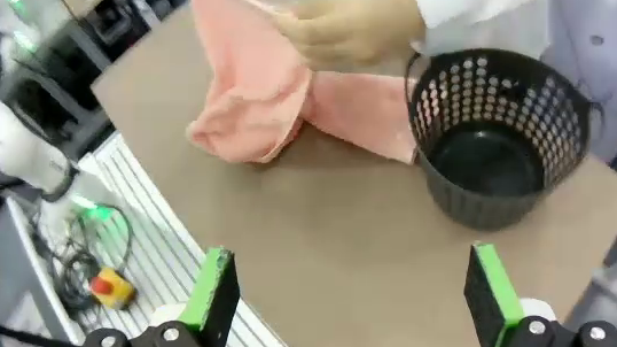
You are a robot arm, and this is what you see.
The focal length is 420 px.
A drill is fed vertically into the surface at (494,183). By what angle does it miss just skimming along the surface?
90°
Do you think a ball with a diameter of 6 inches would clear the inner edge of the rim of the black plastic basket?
yes
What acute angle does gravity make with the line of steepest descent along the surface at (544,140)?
8°
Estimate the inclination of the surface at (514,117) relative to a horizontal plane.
83°
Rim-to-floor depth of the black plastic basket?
8 inches
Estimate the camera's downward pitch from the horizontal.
60°
